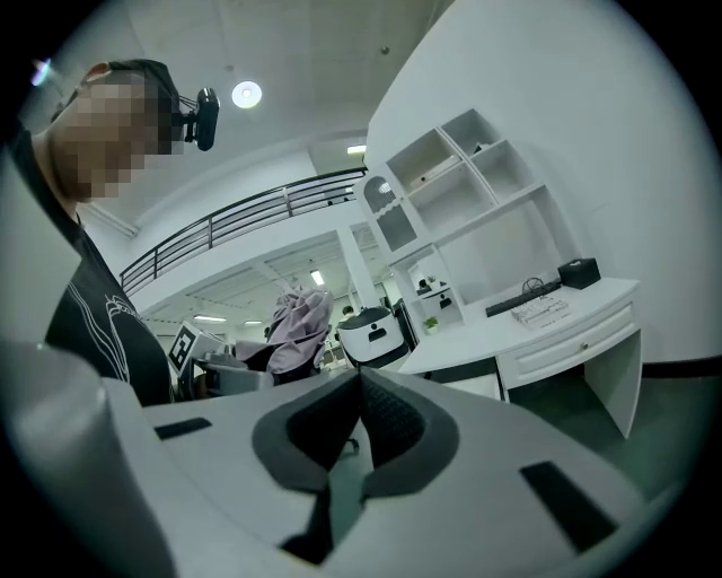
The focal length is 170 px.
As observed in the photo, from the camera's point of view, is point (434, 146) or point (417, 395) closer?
point (417, 395)

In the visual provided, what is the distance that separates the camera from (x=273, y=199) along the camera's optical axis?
8.530 feet

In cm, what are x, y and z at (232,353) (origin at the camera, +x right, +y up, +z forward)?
(-19.0, -9.9, 20.8)

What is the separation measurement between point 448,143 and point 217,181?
438.0 centimetres

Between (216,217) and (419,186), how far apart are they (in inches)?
136.77

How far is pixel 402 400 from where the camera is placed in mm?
67

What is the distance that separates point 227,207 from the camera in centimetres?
249.0

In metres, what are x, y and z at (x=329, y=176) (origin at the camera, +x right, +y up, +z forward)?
(-0.590, 2.069, 2.837)

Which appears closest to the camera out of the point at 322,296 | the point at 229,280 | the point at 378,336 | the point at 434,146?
the point at 322,296

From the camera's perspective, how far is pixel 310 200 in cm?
270.8

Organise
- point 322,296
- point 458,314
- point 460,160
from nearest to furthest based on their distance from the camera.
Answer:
point 322,296 < point 460,160 < point 458,314

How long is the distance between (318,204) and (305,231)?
2.251 feet

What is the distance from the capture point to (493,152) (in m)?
0.657

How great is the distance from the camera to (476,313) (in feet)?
3.068

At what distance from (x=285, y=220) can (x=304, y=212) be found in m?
0.311

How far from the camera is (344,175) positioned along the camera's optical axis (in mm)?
2879

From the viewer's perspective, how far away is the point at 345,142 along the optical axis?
3.248 metres

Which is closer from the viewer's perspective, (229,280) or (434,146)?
(434,146)

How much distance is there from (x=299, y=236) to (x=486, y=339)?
2480 millimetres

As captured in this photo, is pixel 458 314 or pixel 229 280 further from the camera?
pixel 229 280

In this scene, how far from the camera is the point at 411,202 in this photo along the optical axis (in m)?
0.908

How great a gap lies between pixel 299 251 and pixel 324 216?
917 mm

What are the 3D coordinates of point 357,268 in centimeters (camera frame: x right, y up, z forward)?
(-6.4, 26.9, 236.7)
